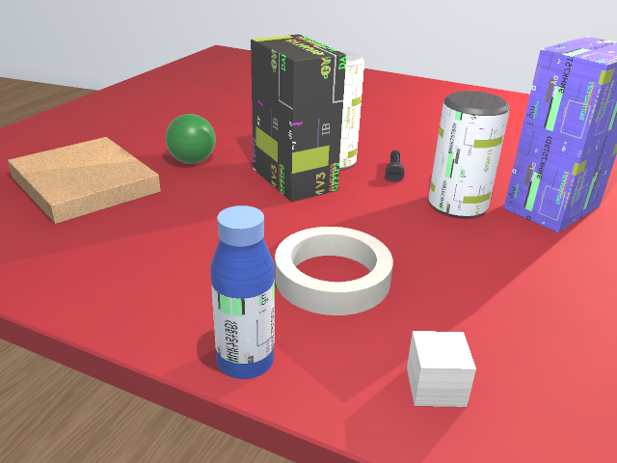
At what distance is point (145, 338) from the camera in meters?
0.458

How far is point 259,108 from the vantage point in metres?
0.666

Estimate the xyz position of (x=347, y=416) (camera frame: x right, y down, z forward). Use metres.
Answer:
(0.026, 0.125, 0.398)

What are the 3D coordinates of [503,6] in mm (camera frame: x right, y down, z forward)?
(947, -1092, 2854)

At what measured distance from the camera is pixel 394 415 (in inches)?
15.76

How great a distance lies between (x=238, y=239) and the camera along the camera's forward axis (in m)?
0.371

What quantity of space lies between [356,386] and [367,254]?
0.152 meters

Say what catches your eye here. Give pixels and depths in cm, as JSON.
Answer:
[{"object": "bottle", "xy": [243, 294], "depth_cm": 38.5}, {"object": "ball", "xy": [190, 138], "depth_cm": 69.4}]

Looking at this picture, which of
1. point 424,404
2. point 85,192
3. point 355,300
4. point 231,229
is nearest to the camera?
point 231,229

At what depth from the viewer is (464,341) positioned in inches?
16.20

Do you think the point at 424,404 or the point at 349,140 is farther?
the point at 349,140

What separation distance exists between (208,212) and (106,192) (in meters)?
0.109

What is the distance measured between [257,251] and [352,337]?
0.130 meters

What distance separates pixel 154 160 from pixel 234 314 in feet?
1.311

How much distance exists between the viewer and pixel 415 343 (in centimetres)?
41.1

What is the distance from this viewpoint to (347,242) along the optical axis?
1.821 ft

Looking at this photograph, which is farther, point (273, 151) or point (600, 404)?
point (273, 151)

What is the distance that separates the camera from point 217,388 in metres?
0.416
